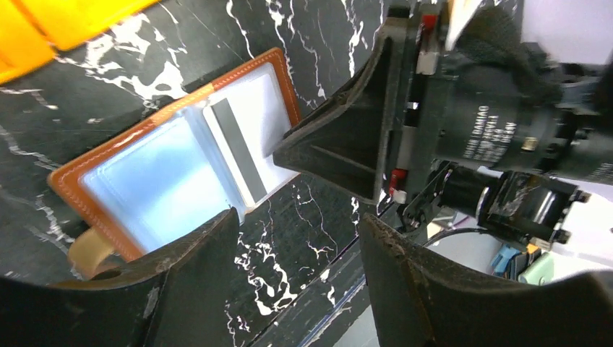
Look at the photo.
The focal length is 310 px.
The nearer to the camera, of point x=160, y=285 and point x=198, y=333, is point x=160, y=285.
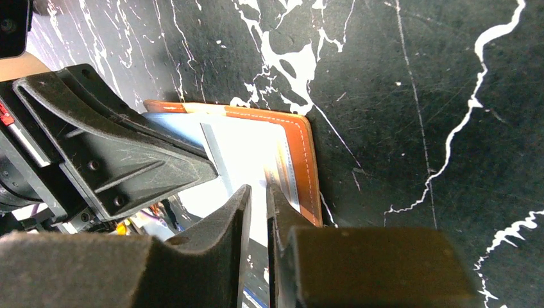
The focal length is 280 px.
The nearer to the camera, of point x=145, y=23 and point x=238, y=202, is point x=238, y=202.
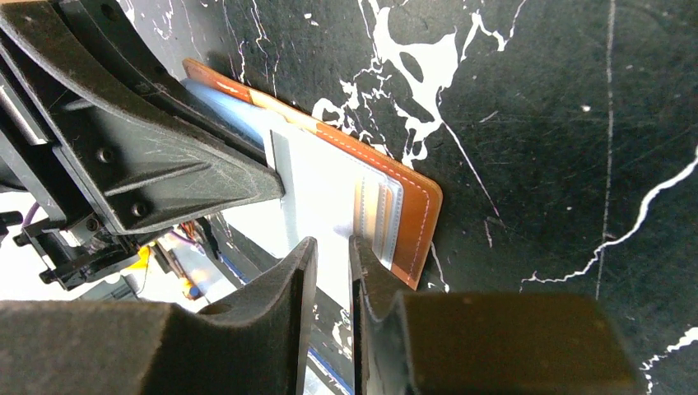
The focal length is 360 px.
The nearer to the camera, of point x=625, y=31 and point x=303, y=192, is point x=625, y=31.
